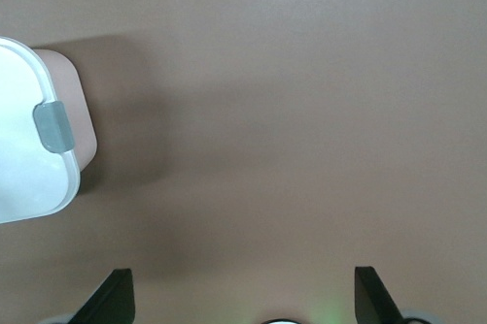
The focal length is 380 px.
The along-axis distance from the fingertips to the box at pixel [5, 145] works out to 0.31 m.
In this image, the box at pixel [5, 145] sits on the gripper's left.
